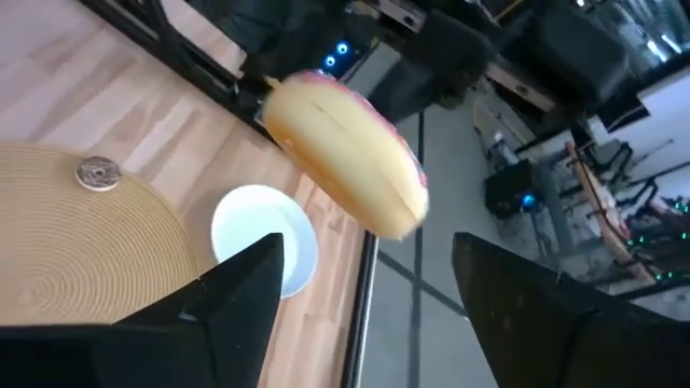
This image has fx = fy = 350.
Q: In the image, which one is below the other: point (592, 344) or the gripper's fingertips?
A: Point (592, 344)
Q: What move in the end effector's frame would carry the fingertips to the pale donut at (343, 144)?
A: Left 1.1 cm / up 2.9 cm / forward 2.1 cm
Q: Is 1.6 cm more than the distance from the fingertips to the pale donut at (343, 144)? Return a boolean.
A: False
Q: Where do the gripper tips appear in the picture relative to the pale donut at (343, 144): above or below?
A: Below
